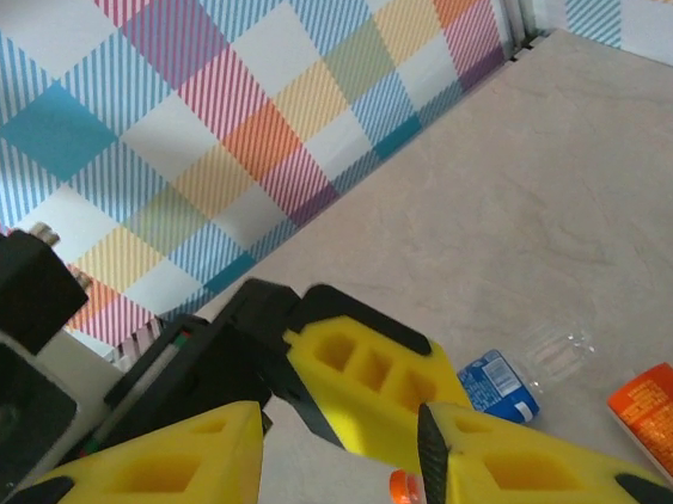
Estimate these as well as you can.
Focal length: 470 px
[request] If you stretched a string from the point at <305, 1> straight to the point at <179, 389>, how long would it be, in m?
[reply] 0.558 m
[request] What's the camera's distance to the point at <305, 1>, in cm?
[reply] 56.7 cm
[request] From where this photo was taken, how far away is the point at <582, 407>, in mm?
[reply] 407 mm
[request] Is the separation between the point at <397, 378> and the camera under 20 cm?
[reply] yes
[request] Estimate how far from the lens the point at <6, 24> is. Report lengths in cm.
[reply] 45.0 cm
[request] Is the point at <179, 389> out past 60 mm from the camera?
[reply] yes
